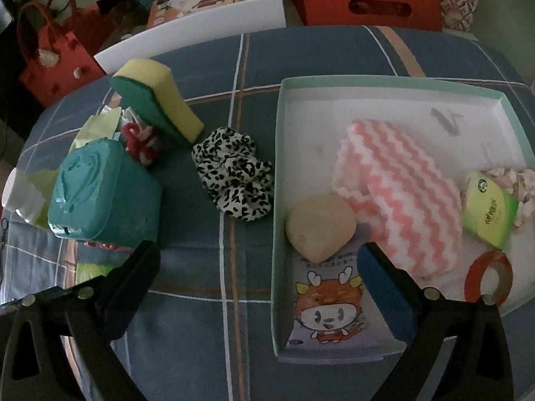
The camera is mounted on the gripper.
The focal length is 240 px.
Q: Which is horizontally closer to the left edge of the image, the cartoon pack or the yellow-green sponge near (158, 96)?
A: the yellow-green sponge
Q: If the cartoon pack is pushed straight away from the yellow-green sponge near (158, 96), which way does the cartoon pack slide in the image, right or left?
A: right
Q: If both were the same real size, which would look bigger in the photo: the cartoon pack or the yellow-green sponge near (158, 96)?
A: the cartoon pack
